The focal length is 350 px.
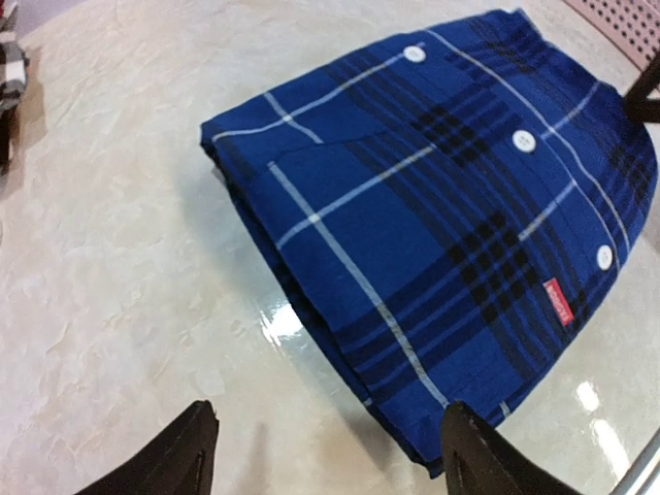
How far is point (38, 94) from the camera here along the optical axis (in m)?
0.24

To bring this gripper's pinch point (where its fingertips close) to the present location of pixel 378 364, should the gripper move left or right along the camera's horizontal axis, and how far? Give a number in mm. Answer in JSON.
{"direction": "right", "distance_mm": 21}

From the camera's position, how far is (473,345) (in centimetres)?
14.2

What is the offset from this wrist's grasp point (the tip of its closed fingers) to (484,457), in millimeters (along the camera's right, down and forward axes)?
(35, -3, -28)

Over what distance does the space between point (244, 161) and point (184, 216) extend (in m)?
0.06

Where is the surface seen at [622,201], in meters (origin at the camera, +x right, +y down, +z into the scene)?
(0.180, -0.025, 0.161)

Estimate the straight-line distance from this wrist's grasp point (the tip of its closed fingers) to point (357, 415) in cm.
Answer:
7.3

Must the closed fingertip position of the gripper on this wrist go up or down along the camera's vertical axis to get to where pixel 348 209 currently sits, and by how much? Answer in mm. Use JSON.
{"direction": "up", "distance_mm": 67}

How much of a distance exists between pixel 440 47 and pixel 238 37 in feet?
0.56

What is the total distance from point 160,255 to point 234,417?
0.10m

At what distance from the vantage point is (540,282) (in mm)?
144

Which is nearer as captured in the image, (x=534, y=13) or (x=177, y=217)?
(x=177, y=217)

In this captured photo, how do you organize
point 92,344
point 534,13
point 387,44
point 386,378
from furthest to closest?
point 534,13
point 387,44
point 92,344
point 386,378

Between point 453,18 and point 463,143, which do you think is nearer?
point 463,143

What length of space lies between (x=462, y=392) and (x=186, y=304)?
144mm

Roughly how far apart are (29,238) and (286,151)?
19.6cm

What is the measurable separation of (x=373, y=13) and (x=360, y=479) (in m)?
0.36

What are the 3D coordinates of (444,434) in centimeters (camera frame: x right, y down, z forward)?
(3.5, 5.8, 9.1)

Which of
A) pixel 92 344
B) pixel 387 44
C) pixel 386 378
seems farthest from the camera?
pixel 387 44

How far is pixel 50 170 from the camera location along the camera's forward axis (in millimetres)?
207

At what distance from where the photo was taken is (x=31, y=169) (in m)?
0.21

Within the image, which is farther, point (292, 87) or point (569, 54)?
point (569, 54)

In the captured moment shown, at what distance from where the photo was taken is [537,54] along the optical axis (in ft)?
0.70

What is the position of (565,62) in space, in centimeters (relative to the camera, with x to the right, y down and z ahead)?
(18.7, -14.1, 20.7)

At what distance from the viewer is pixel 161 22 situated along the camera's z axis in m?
0.28

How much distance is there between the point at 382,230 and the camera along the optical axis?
14.9 centimetres

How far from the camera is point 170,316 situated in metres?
0.17
